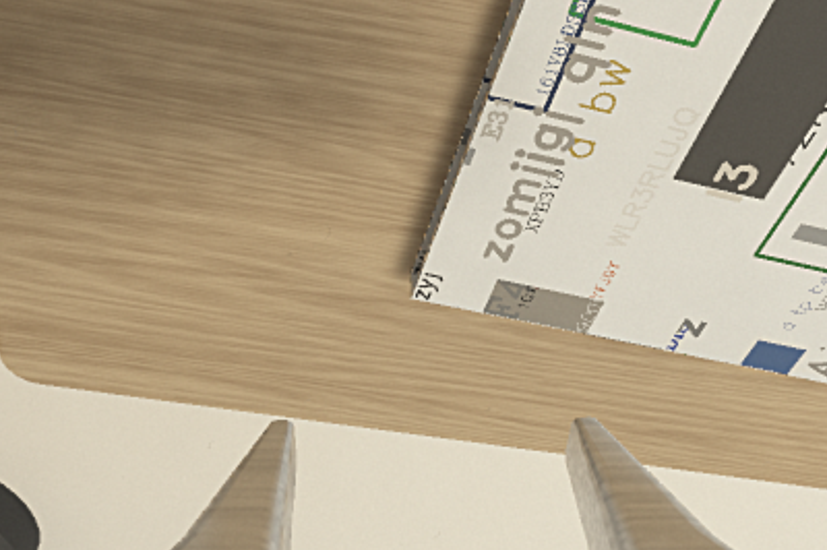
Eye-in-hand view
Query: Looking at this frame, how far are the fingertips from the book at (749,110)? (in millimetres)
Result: 128 mm
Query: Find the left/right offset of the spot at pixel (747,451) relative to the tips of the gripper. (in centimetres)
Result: 12.9 cm right
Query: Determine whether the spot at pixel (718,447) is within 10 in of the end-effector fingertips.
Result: yes
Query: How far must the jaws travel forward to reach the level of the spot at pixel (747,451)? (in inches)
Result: 4.3 in
